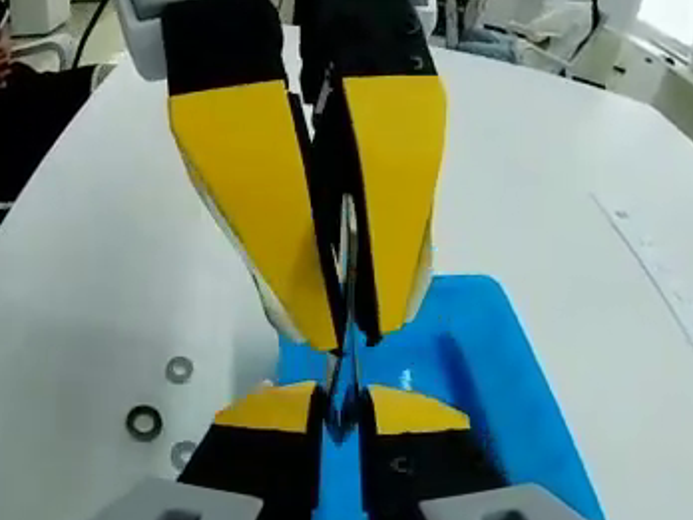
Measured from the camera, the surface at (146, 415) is 0.188 meters away.
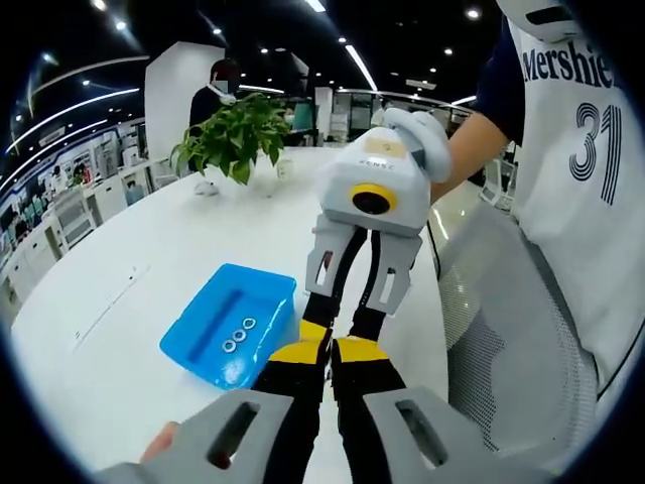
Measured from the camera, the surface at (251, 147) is 0.560 meters away.
